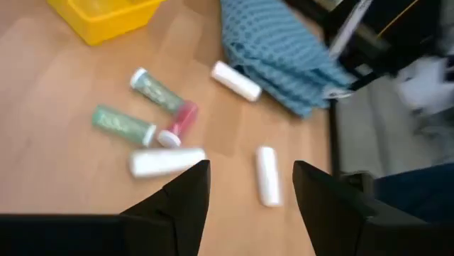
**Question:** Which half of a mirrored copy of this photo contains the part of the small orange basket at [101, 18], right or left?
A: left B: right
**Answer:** B

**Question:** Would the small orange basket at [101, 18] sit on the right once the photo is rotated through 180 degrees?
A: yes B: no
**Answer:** A

